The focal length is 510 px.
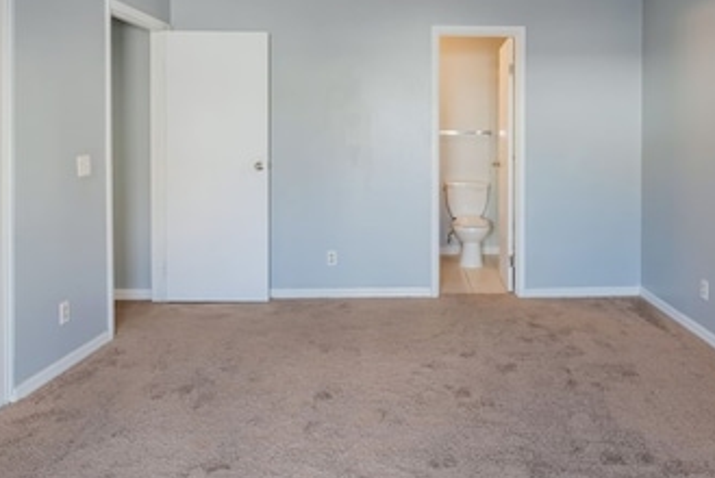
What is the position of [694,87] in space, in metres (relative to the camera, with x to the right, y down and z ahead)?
(2.10, -0.93, 2.76)

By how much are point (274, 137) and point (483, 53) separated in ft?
8.21

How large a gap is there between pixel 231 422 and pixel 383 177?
6.55 ft

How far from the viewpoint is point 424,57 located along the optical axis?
357cm

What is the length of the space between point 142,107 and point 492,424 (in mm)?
3244

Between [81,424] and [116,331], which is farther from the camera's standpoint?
[116,331]

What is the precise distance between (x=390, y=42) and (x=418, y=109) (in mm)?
545

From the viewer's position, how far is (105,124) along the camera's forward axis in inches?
123

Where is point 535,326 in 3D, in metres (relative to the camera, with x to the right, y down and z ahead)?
(1.18, 0.55, 3.25)

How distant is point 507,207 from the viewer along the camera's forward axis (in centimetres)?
399

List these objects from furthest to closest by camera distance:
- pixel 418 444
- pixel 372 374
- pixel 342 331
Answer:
pixel 342 331, pixel 372 374, pixel 418 444

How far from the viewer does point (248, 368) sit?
2.92 m

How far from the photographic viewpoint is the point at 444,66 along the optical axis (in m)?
5.02

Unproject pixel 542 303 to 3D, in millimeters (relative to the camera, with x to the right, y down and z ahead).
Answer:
(1389, 454, 3666)

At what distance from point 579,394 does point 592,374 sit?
0.23 m

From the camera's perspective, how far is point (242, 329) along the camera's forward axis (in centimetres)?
348

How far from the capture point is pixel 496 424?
2236 millimetres

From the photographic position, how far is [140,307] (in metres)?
3.98

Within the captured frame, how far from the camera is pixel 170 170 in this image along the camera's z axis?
3870 mm

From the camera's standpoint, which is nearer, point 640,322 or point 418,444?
point 418,444

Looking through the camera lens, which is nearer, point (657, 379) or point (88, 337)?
point (657, 379)

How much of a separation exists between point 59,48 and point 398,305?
8.39ft

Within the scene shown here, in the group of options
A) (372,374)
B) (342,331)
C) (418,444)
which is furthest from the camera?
(342,331)
